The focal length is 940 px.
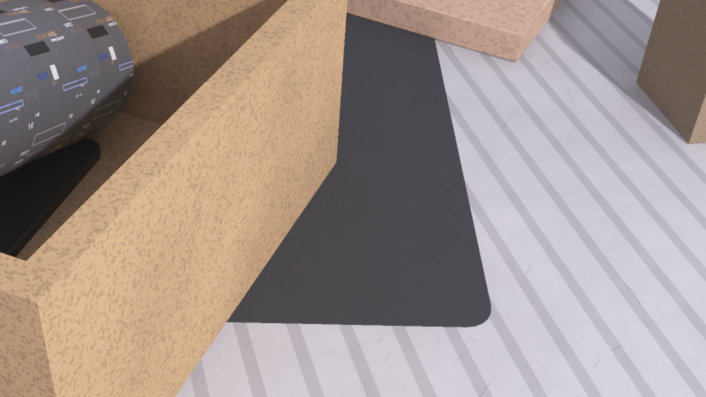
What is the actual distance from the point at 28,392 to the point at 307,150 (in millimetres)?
217

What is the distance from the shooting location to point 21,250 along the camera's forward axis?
0.46m

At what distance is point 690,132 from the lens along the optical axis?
58.4 centimetres

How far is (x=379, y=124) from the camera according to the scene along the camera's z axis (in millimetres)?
581

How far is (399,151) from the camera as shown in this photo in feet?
1.84

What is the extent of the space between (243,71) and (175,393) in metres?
0.14

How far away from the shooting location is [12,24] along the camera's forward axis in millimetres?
447

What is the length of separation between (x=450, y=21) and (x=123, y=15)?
0.24 m

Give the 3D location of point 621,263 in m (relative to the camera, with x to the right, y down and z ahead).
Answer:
(0.141, 0.034, 0.494)

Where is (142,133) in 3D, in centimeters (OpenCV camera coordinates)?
(-12.4, -3.8, 55.2)

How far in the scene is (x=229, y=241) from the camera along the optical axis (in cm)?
41.6

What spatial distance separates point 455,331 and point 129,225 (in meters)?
0.19

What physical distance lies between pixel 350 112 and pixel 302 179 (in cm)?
10.8

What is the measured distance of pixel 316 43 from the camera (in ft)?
1.50

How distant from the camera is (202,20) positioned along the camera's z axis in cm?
50.6

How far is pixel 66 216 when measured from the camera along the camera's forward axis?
0.49 meters

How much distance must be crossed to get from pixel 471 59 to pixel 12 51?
32.7 centimetres

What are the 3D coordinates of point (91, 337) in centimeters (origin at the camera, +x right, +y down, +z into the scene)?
(-8.8, 4.7, 31.7)
